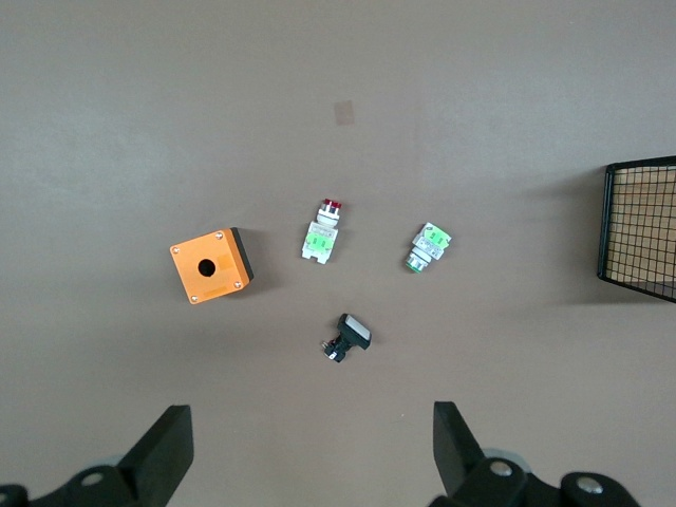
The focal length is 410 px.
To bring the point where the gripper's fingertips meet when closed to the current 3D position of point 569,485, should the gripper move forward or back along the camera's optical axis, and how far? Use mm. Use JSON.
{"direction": "back", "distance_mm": 66}

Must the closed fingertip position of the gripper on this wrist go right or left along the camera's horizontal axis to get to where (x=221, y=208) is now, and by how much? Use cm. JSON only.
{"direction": "left", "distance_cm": 15.1}

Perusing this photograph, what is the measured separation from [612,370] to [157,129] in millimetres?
714

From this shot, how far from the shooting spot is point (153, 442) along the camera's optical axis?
12.2 cm

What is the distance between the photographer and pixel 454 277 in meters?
0.564

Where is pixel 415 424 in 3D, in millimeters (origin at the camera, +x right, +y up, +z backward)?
(109, -244, -599)

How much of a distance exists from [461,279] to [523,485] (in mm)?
482

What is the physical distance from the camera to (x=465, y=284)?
565 mm

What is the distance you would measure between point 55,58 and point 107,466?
1.965ft

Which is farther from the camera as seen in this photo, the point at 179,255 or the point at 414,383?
the point at 414,383

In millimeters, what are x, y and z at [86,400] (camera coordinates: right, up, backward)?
(-374, -209, -595)

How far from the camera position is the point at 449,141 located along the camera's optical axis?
0.535m

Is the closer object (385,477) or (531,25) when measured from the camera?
(531,25)

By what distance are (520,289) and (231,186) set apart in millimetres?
419

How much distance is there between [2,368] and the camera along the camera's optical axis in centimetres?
58.7

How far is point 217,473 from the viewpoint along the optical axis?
2.012 feet

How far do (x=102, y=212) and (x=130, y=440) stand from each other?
1.110 ft

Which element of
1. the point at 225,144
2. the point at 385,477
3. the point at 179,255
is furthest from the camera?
the point at 385,477

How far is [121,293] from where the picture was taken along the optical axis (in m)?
0.569

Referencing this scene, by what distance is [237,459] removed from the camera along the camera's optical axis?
0.609 metres

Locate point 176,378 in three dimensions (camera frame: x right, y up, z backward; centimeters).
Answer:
(-23.8, -17.4, -58.9)

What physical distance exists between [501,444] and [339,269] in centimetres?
35.6

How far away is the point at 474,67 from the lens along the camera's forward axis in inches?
20.49

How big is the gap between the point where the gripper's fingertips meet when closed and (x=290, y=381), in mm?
445

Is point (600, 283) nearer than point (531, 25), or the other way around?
point (531, 25)

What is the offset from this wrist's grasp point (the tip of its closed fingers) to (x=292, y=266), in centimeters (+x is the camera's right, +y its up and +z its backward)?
(-5.7, 5.0, -39.8)

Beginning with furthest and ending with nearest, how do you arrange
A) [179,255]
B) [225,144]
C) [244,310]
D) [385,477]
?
[385,477] > [244,310] > [225,144] > [179,255]
